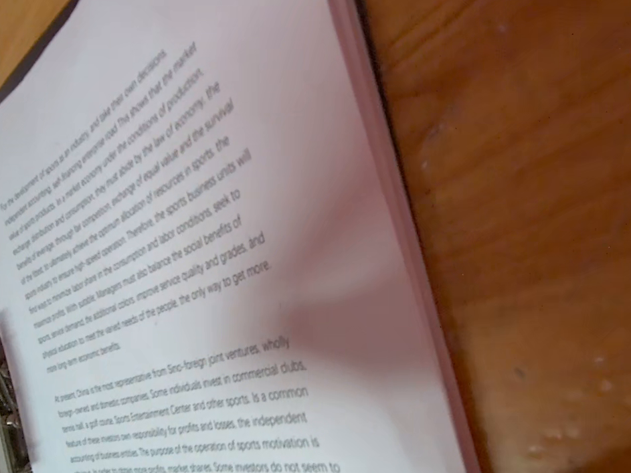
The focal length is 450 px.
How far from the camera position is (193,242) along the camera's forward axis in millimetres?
140

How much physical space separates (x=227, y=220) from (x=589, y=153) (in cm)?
8.9

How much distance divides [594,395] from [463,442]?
2.9 cm

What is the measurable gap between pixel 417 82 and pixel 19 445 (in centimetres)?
25.8

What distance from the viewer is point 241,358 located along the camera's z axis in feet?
0.433

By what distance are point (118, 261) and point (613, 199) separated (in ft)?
0.491

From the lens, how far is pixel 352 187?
109mm

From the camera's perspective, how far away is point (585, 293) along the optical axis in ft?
0.272

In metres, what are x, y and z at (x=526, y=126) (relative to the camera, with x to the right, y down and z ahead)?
(0.040, -0.019, 0.088)

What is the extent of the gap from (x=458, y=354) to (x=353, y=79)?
2.45 inches

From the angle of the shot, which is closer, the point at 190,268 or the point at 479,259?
the point at 479,259

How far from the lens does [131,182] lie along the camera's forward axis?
0.155m

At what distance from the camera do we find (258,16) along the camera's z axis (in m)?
0.121

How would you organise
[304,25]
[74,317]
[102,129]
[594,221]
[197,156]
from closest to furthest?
1. [594,221]
2. [304,25]
3. [197,156]
4. [102,129]
5. [74,317]

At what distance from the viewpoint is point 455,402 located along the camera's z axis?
9.7 cm

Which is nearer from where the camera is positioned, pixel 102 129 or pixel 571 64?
pixel 571 64

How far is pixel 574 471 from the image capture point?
0.085 meters

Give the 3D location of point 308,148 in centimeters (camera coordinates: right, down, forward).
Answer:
(-0.2, -2.0, 11.5)

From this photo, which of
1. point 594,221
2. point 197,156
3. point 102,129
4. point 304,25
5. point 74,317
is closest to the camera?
point 594,221

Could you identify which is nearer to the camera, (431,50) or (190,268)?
(431,50)

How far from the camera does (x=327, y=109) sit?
0.364 feet

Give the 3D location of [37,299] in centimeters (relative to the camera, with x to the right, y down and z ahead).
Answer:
(-12.8, 2.8, 20.3)

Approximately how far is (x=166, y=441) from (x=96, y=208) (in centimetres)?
8.4
